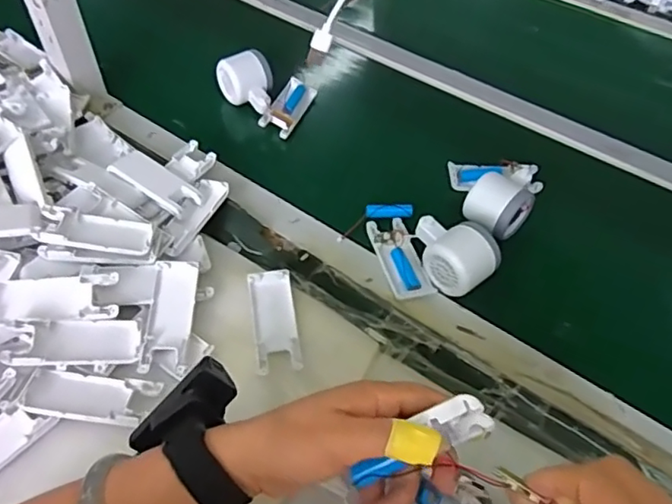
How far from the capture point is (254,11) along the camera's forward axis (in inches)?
29.57

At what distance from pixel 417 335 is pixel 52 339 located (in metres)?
0.313

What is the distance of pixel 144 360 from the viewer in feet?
1.576

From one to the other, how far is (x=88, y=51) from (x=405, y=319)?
19.45 inches

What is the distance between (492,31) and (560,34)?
0.118 meters

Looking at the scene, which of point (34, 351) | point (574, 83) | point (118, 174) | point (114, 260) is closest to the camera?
point (34, 351)

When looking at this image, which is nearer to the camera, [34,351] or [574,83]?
[34,351]

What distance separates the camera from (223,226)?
23.56 inches

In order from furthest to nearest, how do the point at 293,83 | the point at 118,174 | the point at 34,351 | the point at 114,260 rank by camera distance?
the point at 293,83, the point at 118,174, the point at 114,260, the point at 34,351

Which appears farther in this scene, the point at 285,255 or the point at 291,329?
the point at 285,255

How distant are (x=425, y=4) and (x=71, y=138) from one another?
0.691 m

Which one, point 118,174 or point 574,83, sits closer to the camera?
point 118,174

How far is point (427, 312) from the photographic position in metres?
0.542

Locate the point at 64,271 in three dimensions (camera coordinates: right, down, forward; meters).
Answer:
(-0.247, 0.018, 0.523)

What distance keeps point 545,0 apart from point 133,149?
0.692 metres

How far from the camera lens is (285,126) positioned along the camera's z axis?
0.711 metres

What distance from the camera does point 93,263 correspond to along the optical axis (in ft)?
1.722

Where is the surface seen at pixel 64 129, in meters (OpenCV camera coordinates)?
(-0.295, -0.133, 0.624)

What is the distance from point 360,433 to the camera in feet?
1.035

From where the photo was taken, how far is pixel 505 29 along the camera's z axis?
0.975m

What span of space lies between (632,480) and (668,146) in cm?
70.2

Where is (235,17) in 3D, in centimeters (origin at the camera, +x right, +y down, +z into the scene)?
(-13.2, -30.8, 75.5)

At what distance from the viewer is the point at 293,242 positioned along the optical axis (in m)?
0.595
